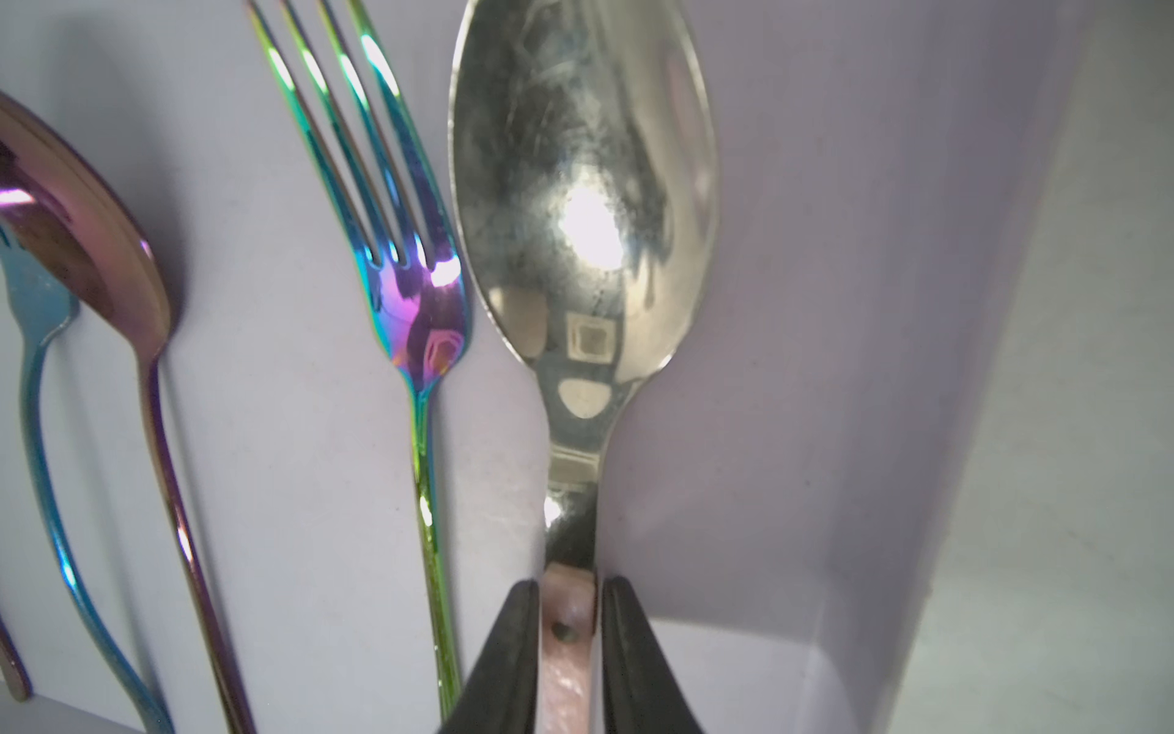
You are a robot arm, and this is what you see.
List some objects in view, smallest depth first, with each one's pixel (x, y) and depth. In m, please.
- white tray: [776, 498]; 0.082 m
- rainbow metal fork: [411, 280]; 0.085 m

